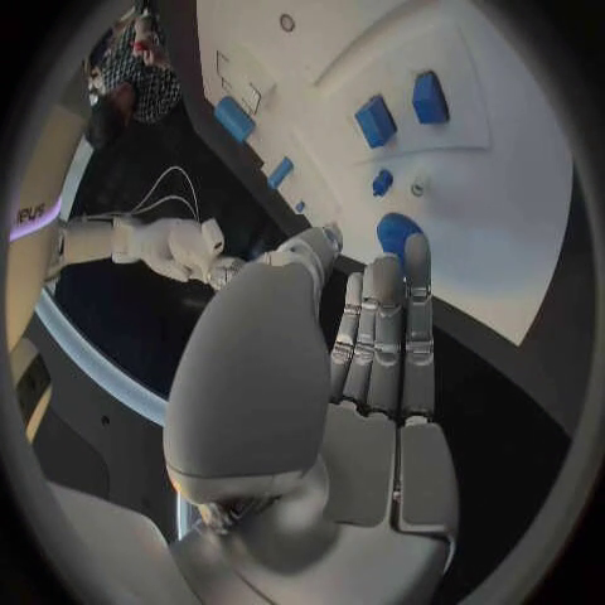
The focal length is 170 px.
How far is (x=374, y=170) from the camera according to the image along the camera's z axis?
131 millimetres

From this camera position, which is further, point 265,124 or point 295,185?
point 295,185

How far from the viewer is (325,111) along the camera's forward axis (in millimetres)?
107

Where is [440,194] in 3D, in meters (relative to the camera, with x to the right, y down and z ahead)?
(0.101, -0.064, 0.093)

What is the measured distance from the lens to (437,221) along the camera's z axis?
4.44 inches

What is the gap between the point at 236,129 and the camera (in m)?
0.185

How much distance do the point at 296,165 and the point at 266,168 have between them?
11.1 cm

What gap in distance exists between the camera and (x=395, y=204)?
0.144 metres

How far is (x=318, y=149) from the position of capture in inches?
6.11

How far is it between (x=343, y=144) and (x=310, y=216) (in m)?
0.192

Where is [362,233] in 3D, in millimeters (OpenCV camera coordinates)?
(88, -83, 242)

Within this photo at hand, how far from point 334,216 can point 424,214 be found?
157mm

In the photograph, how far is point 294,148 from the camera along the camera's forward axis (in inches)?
7.15

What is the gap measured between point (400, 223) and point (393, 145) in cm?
6.9

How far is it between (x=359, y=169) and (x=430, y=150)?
0.081 metres

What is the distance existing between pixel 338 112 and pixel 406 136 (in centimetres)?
5.6

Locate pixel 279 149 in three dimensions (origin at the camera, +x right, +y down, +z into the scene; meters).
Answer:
(-0.036, -0.177, 0.208)

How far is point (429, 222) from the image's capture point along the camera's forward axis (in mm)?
123

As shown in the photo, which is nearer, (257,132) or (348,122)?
(348,122)

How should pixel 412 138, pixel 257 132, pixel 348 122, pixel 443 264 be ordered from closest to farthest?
pixel 412 138, pixel 348 122, pixel 443 264, pixel 257 132

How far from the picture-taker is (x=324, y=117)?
0.374ft

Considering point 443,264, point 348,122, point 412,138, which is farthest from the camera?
point 443,264
